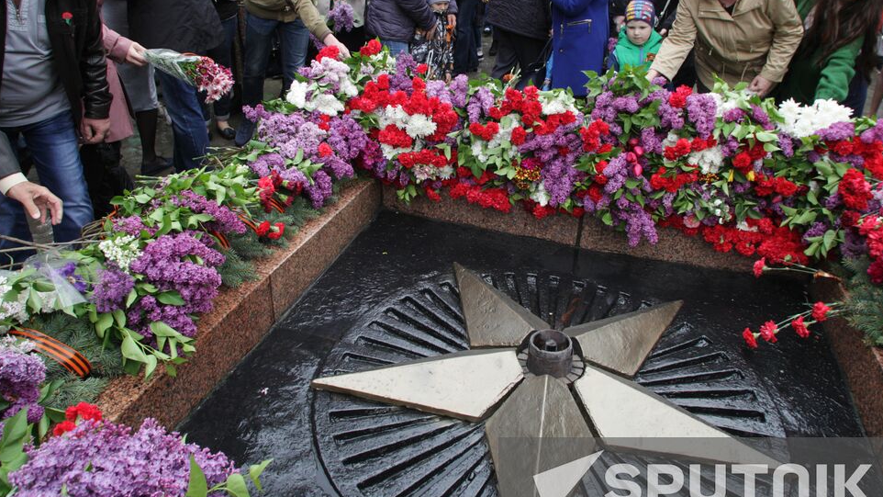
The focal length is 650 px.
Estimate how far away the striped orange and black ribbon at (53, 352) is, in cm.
189.1
